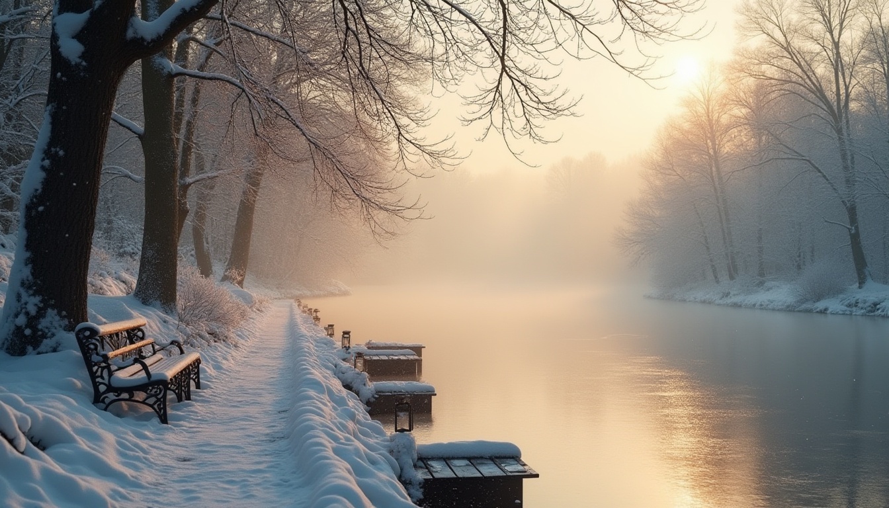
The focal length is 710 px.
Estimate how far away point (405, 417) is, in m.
7.96
